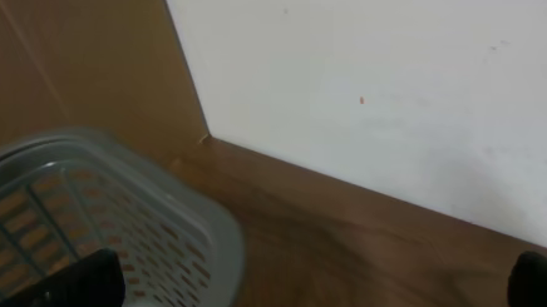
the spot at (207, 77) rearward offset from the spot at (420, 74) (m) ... 0.255
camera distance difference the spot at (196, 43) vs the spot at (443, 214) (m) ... 0.102
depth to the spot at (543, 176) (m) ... 0.462
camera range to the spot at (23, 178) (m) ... 0.405
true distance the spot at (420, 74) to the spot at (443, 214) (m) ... 0.233
